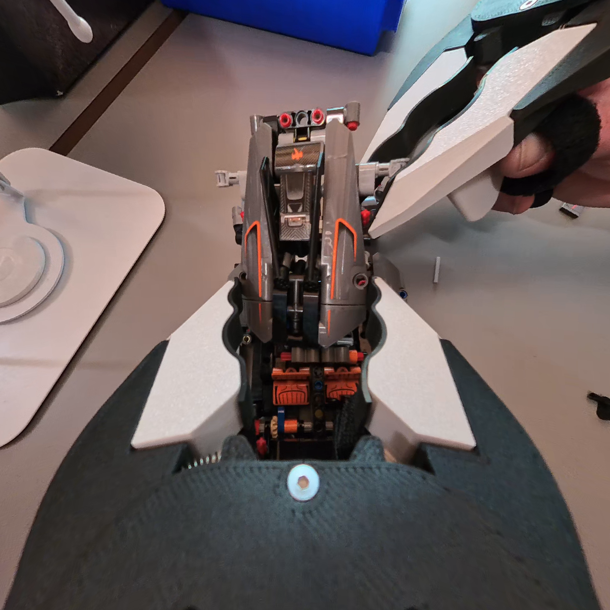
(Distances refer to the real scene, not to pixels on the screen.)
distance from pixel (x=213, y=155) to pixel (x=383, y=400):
269 mm
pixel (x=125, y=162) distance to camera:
242 mm
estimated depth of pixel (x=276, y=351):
149 mm
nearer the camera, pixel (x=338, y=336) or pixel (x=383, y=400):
pixel (x=383, y=400)
